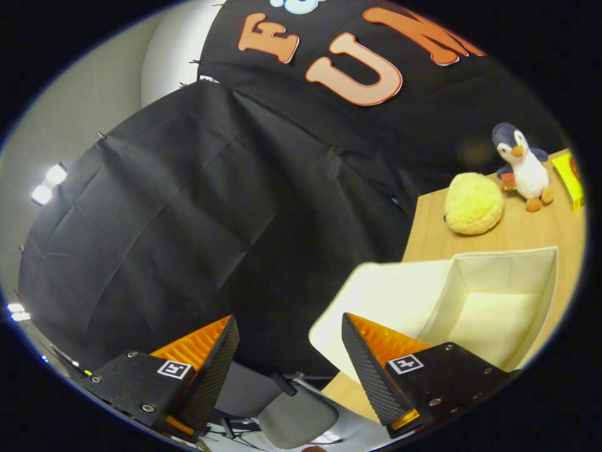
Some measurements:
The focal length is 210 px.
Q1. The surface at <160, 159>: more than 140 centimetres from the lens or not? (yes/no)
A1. No.

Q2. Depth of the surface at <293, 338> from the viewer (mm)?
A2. Around 750 millimetres.

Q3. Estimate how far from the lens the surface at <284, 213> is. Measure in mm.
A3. Around 808 millimetres.

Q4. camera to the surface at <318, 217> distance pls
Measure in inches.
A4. Around 34.9 inches.

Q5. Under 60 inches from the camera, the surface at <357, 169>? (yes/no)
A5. Yes.

